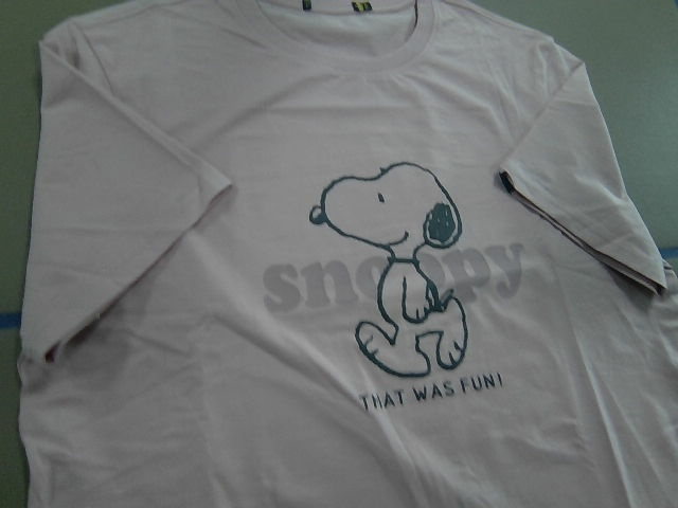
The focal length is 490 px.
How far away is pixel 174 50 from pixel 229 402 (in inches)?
10.29

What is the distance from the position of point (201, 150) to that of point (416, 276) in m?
0.184

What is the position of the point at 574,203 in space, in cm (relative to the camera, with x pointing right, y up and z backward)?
(21.0, 4.8, -44.1)

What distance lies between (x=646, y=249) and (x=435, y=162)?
214mm

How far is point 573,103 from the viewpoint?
477mm

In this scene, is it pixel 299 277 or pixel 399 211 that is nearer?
pixel 299 277

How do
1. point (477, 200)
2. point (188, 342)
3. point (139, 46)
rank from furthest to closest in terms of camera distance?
1. point (477, 200)
2. point (139, 46)
3. point (188, 342)

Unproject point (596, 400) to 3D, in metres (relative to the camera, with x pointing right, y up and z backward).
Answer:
(0.204, -0.114, -0.390)

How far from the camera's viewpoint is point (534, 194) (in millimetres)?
431

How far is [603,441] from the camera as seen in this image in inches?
14.99

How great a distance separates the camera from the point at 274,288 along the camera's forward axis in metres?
0.340

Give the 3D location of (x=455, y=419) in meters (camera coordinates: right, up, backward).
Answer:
(0.082, -0.116, -0.351)

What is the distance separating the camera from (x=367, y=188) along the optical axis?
0.385 meters

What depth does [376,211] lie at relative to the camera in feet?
1.252

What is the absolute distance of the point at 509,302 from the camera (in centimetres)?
39.2

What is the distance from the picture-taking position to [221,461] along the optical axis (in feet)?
0.976

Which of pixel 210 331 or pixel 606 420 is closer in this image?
pixel 210 331

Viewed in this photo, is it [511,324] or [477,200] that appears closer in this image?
[511,324]

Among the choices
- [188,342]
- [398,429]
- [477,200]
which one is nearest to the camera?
[188,342]

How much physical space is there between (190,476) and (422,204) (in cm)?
25.4

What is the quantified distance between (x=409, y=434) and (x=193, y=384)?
0.488 feet

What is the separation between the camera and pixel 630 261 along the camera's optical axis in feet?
1.444
